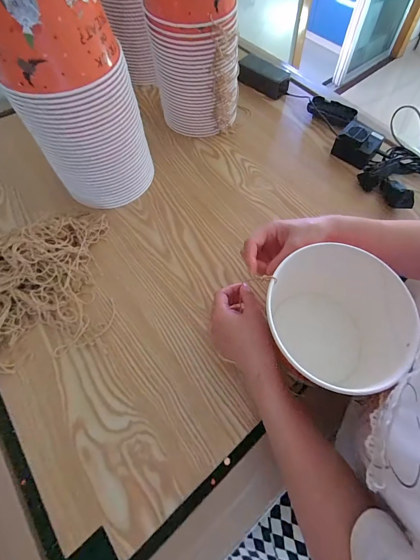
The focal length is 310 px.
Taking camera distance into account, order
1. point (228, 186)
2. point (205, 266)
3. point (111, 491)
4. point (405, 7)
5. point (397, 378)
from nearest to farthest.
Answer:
point (397, 378)
point (111, 491)
point (205, 266)
point (228, 186)
point (405, 7)

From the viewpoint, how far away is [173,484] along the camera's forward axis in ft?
1.352

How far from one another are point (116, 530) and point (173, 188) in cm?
48.2

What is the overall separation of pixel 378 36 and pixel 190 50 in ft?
7.048

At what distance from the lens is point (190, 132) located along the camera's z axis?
0.618 meters

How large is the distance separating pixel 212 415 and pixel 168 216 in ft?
1.063

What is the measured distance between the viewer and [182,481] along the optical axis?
411mm

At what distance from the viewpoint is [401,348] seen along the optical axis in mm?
448

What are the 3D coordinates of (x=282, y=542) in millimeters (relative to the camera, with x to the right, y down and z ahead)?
(112, 374, 527)

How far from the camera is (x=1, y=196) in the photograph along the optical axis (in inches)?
23.26

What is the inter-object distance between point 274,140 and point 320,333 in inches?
16.60

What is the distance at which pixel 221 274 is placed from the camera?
1.653 feet

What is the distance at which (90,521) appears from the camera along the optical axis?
0.408 metres

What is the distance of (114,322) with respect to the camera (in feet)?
1.591

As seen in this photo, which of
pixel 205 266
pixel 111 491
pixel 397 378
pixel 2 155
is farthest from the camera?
pixel 2 155

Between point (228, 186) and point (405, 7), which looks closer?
point (228, 186)

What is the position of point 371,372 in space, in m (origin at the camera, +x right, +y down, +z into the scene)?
(0.234, 0.124, 0.451)

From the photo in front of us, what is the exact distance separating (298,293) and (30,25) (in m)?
0.464

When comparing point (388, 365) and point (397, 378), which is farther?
point (388, 365)

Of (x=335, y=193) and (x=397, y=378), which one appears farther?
(x=335, y=193)

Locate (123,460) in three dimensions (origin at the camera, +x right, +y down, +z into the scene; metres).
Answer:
(-0.100, 0.206, 0.425)

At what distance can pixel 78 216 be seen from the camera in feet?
1.834

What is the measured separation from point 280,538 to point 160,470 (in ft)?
0.839
